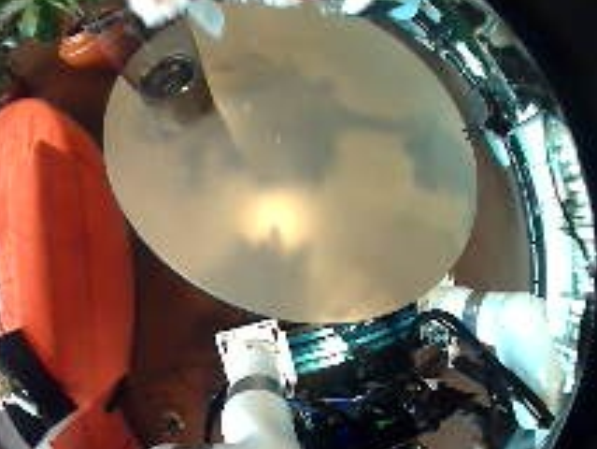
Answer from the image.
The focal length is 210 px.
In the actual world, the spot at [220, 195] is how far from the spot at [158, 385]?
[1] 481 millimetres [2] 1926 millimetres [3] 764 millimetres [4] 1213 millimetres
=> [4] 1213 millimetres
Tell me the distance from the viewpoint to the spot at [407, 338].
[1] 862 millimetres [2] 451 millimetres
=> [2] 451 millimetres
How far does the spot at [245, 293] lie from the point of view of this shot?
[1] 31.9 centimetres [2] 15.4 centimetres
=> [1] 31.9 centimetres
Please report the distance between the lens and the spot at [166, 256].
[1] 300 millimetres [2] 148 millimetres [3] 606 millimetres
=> [1] 300 millimetres
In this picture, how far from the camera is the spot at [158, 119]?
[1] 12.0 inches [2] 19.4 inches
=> [1] 12.0 inches
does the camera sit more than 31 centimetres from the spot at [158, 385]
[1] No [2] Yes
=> [2] Yes
